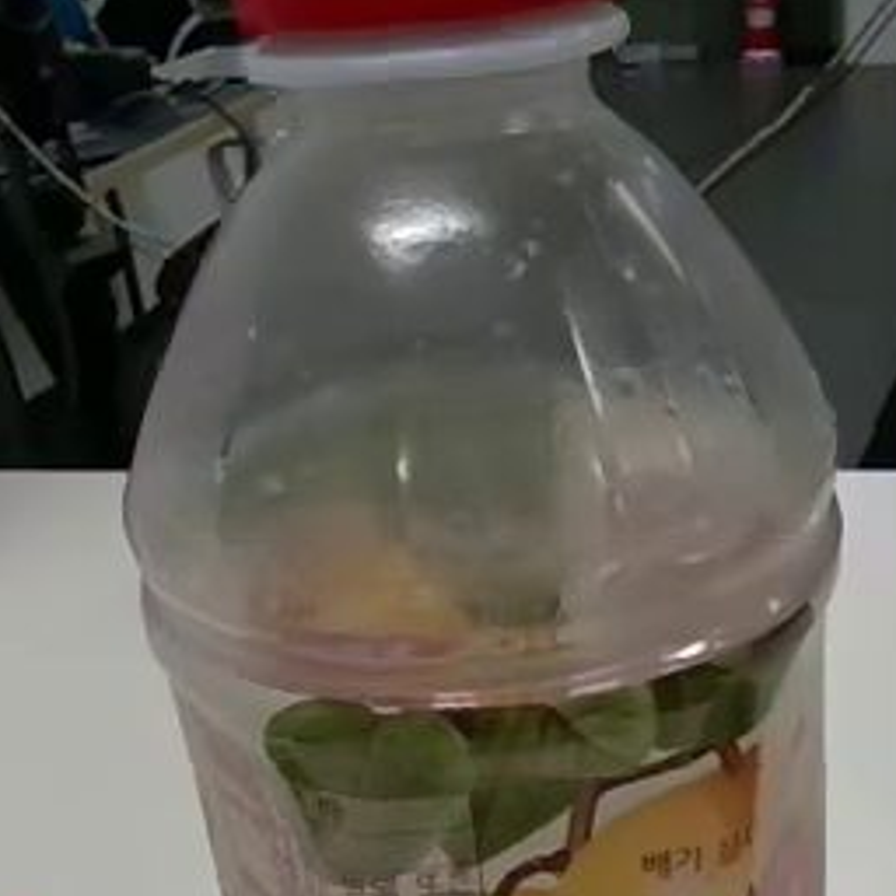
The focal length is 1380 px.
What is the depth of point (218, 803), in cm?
13.0
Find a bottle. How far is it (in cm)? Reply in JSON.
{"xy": [484, 551], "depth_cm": 10.6}
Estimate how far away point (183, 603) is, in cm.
11.7
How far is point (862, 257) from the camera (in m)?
3.538
